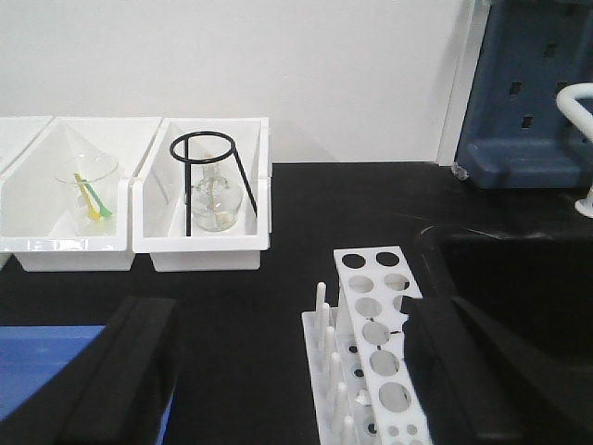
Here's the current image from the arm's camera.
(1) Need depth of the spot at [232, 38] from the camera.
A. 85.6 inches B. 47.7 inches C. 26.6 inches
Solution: C.
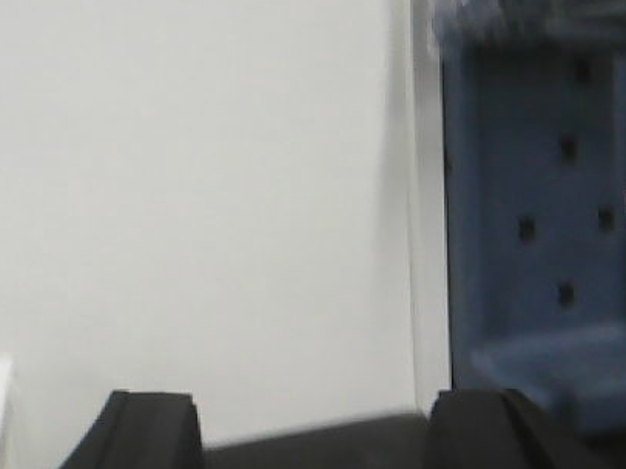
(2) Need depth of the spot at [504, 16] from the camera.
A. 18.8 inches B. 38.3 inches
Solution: A.
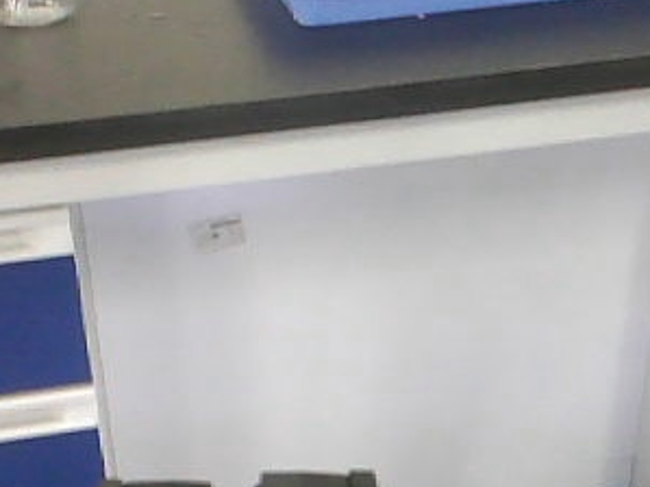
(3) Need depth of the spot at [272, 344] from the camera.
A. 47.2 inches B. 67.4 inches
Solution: A.
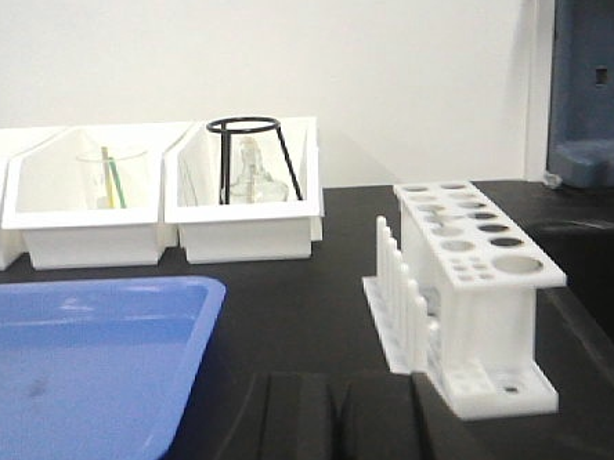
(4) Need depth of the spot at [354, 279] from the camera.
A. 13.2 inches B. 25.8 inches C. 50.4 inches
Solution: B.
